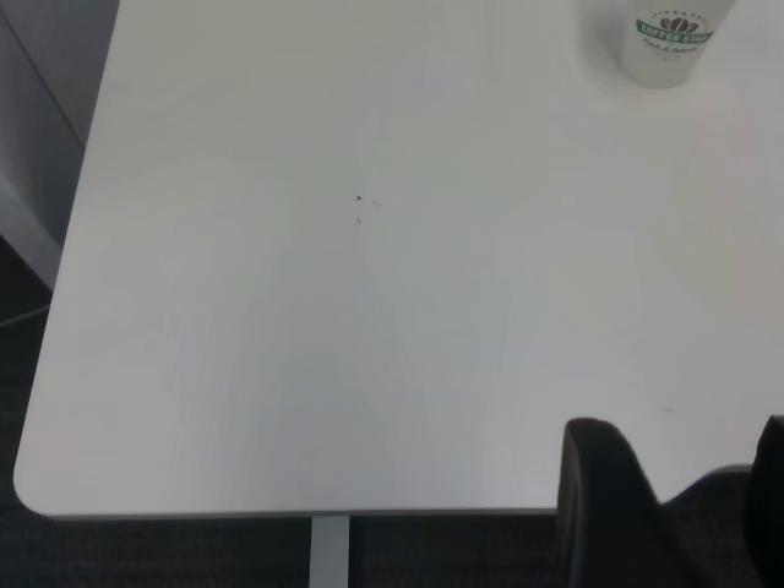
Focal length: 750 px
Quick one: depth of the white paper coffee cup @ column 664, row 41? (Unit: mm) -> Depth: 583 mm.
